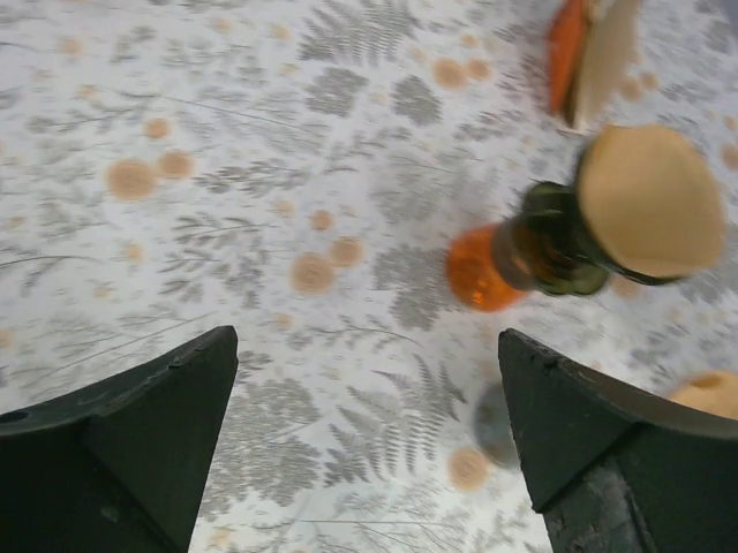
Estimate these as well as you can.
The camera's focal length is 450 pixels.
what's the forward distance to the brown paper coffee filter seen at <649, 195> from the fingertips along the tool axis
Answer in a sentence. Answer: Ignoring sideways offset, the brown paper coffee filter seen at <649, 195> is ahead of the fingertips along the gripper's pointing direction by 13.2 cm.
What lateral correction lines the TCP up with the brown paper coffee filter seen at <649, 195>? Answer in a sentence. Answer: The TCP must translate sideways to align with the brown paper coffee filter seen at <649, 195>, by 16.9 cm right.
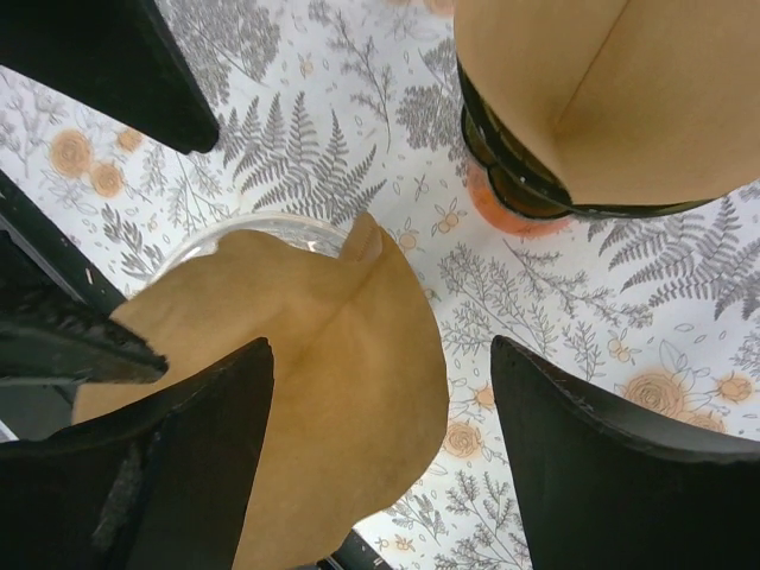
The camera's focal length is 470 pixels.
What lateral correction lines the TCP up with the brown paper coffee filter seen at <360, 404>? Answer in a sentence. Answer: The TCP must translate sideways to align with the brown paper coffee filter seen at <360, 404>, by 0.5 cm left.
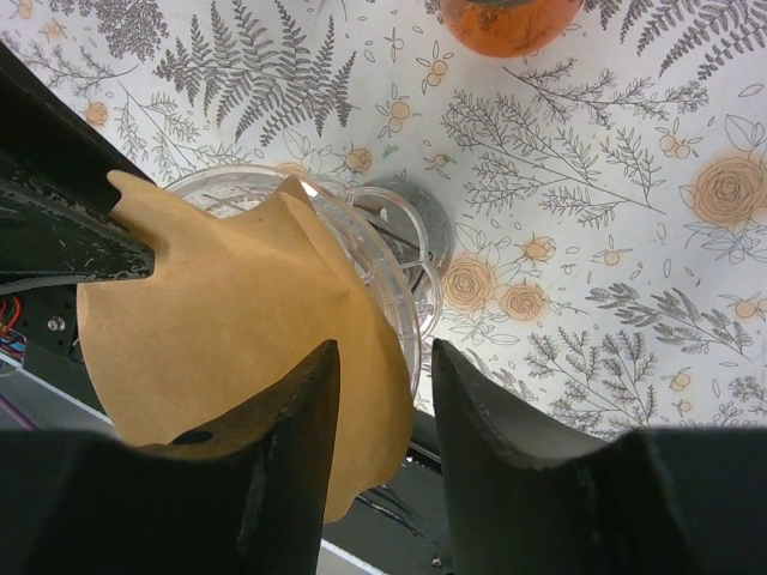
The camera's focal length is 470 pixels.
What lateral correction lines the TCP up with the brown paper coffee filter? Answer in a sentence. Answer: The TCP must translate sideways to align with the brown paper coffee filter, by 4.3 cm left.
